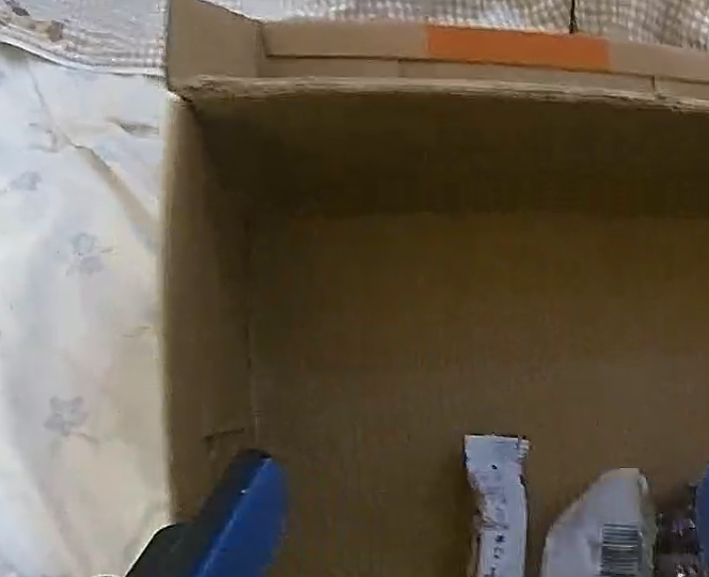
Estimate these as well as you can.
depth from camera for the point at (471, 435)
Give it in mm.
228 mm
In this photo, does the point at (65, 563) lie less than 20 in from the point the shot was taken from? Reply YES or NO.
YES
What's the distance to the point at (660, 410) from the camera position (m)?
0.24 m
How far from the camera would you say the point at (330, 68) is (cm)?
32 cm
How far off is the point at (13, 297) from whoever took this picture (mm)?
318 mm
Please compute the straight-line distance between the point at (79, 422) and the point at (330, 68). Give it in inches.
8 in
